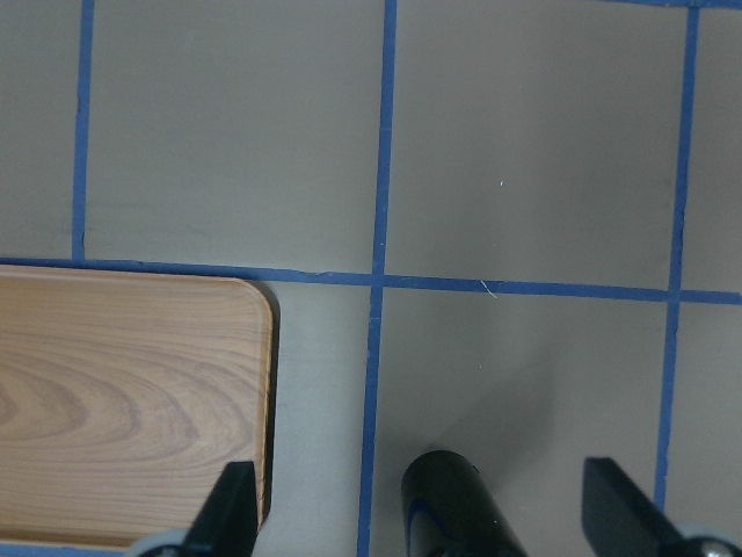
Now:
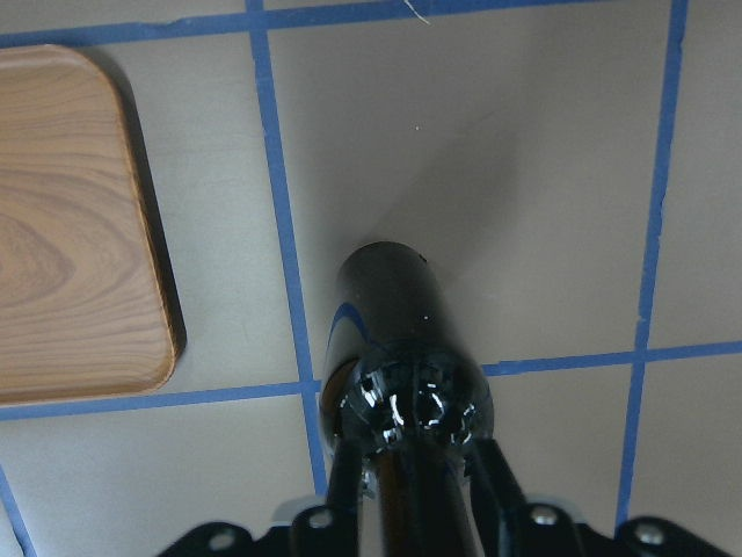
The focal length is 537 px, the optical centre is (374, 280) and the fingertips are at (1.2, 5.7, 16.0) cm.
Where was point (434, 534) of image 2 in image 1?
out of view
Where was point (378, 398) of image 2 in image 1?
out of view
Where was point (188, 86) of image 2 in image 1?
[320, 316]
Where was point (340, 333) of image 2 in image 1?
[419, 526]
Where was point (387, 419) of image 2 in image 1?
out of view
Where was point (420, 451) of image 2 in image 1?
out of view
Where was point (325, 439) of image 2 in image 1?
out of view
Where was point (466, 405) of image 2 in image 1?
out of view
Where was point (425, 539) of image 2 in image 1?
out of view
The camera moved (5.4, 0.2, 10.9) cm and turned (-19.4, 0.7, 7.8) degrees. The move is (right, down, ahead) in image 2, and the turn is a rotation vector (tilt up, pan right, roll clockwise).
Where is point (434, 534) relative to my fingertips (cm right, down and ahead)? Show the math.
Match in image 1: out of view, so can't triangulate
Depth ≈ 14.9 cm
Right of the camera = (x - centre x) · depth / focal length = (434 - 374) · 14.9 / 537 = 1.7 cm
Down from the camera = (y - centre y) · depth / focal length = (534 - 280) · 14.9 / 537 = 7.0 cm
Offset = (right, down, depth) - fingertips = (1.7, 7.0, 14.9) - (1.2, 5.7, 16.0) = (0.5, 1.3, -1.1) cm
Would closing now pinch that exact spot? maybe
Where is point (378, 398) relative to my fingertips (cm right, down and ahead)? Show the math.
Match in image 1: out of view, so can't triangulate
Depth ≈ 20.2 cm
Right of the camera = (x - centre x) · depth / focal length = (378 - 374) · 20.2 / 537 = 0.2 cm
Down from the camera = (y - centre y) · depth / focal length = (398 - 280) · 20.2 / 537 = 4.4 cm
Offset = (right, down, depth) - fingertips = (0.2, 4.4, 20.2) - (1.2, 5.7, 16.0) = (-1.0, -1.3, 4.2) cm
Would closing now pinch that exact spot? no
